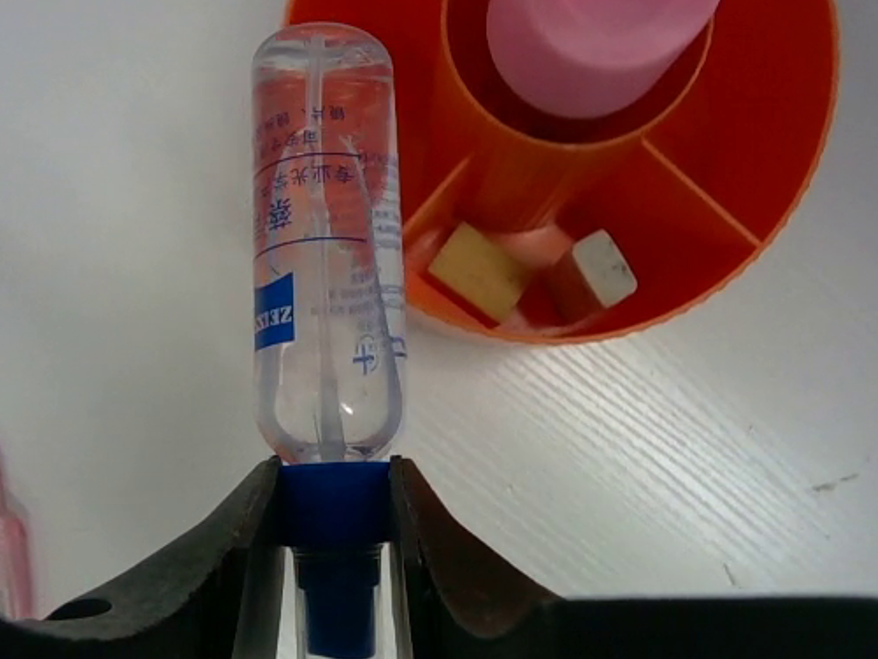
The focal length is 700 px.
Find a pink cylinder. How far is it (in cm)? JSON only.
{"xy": [599, 18], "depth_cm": 12.6}
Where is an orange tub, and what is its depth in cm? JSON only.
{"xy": [789, 183], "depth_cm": 18.5}
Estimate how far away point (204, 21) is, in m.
0.285
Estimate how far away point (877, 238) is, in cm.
27.0
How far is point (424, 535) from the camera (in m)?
0.098
